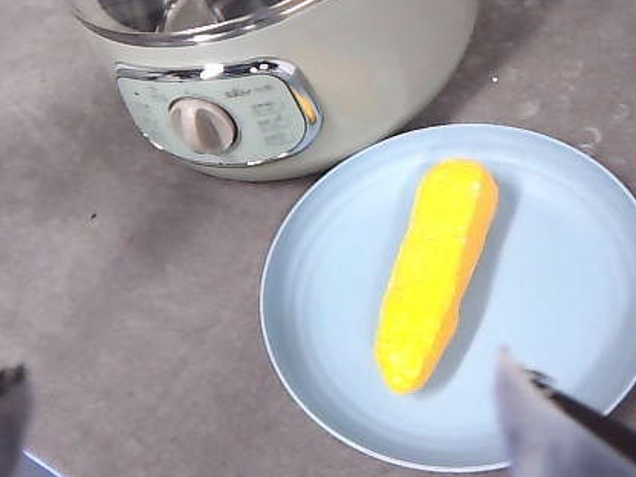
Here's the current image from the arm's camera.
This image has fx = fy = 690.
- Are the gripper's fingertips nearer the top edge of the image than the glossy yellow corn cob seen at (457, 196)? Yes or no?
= no
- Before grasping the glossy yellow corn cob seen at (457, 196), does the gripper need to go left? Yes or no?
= no
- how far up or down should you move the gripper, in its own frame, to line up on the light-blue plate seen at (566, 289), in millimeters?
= down: 74
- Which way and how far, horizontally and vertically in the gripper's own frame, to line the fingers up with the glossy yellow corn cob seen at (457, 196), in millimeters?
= right: 99, down: 32
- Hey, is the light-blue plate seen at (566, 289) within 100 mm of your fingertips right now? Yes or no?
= no
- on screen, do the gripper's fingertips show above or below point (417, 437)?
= above
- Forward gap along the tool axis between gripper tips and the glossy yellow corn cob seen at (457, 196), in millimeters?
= 228
